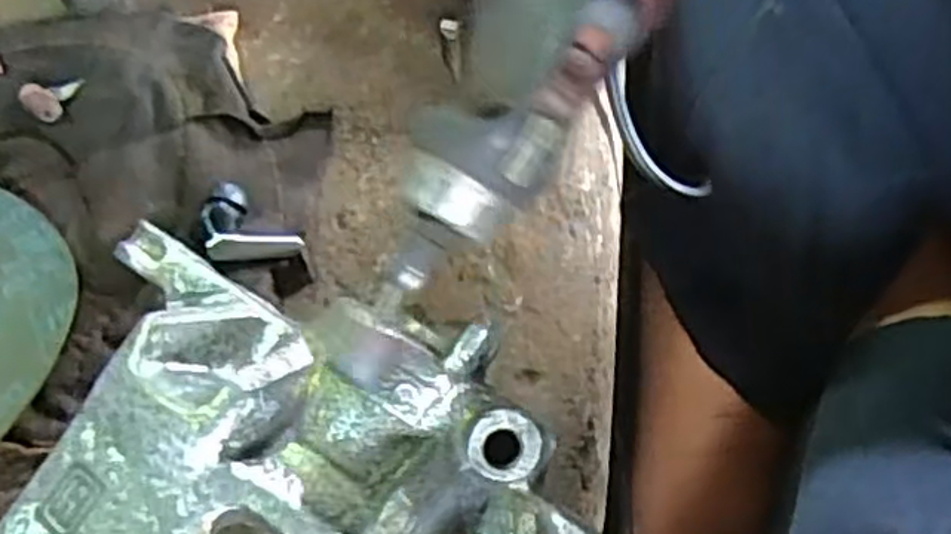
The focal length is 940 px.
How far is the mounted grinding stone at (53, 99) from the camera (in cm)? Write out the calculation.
Opposite edges: (17, 93), (81, 89)
Real size ~ 2.3 cm
Size in the image = sqrt((81 - 17)**2 + (93 - 89)**2) = 64 px
Depth = focal length * real size / size in the image = 940 * 2.3 / 64 = 33.8 cm
